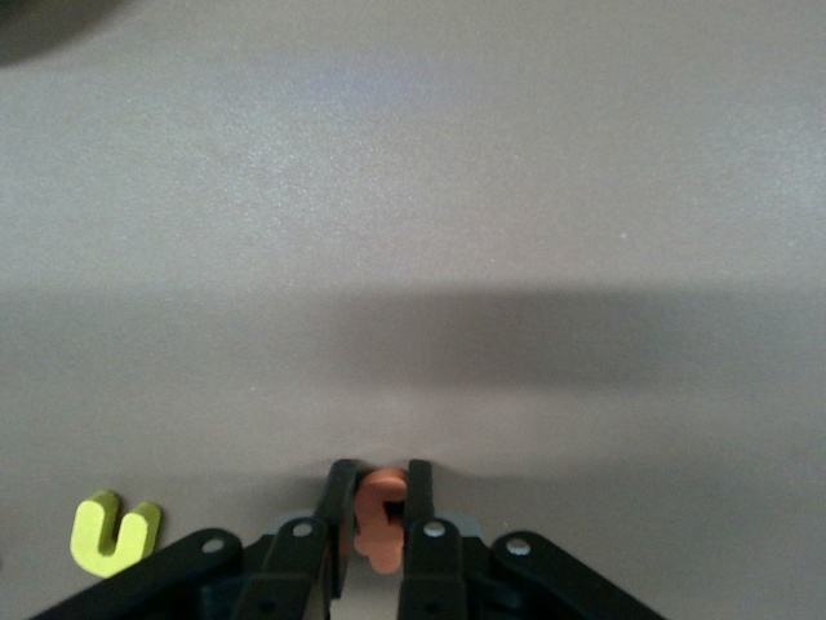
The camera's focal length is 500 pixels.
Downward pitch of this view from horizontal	83°
